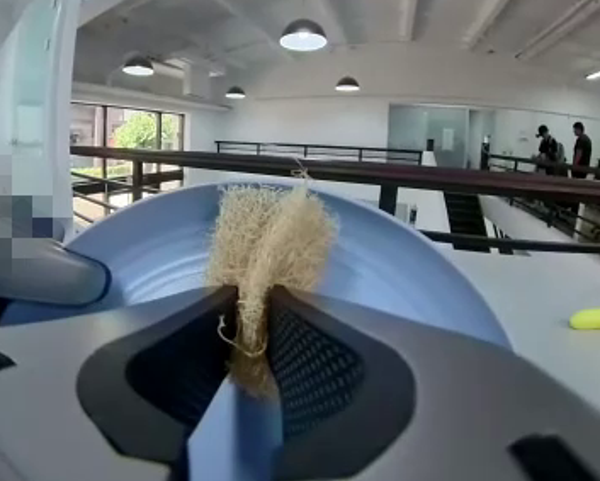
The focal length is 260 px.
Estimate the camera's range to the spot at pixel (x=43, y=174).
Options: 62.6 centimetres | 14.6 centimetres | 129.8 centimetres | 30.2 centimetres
129.8 centimetres
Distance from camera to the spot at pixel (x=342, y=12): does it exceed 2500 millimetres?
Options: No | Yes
Yes
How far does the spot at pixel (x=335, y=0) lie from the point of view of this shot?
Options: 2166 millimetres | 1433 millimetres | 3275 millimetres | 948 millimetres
3275 millimetres
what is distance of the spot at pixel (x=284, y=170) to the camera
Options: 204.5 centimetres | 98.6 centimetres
98.6 centimetres
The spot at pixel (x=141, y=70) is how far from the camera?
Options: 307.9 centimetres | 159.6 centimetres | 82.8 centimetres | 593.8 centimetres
307.9 centimetres
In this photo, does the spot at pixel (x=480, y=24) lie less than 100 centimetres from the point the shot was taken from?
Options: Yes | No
No
